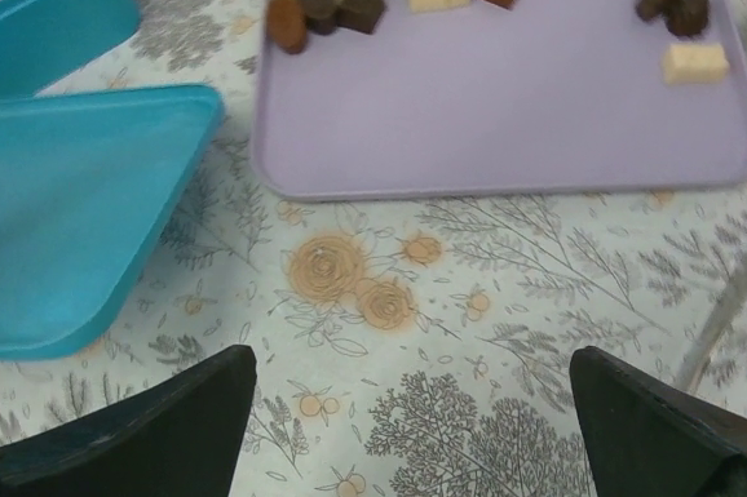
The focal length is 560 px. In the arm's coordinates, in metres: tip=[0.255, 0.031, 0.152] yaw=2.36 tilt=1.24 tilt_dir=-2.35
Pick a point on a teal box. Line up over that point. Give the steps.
Teal box: pixel (4, 40)
Spot straight below the gripper: (421, 430)
Error right in the picture ≈ -0.243 m
Error up in the picture ≈ 0.219 m
Picture right, in the arm's axes = (cos(yaw), sin(yaw)) = (cos(2.36), sin(2.36)) = (-0.710, 0.704)
Picture up, in the arm's axes = (-sin(yaw), cos(yaw)) = (-0.704, -0.710)
Move = error right × picture right + error up × picture up = -0.243 × (-0.710, 0.704) + 0.219 × (-0.704, -0.710) = (0.018, -0.327) m
Goal = tip + move = (0.255, 0.031) + (0.018, -0.327) = (0.273, -0.296) m
Distance to move = √(0.018² + (-0.327)²) = 0.327 m
Lined up before moving (within 0.02 m)? 0.327 ≥ 0.02, so no
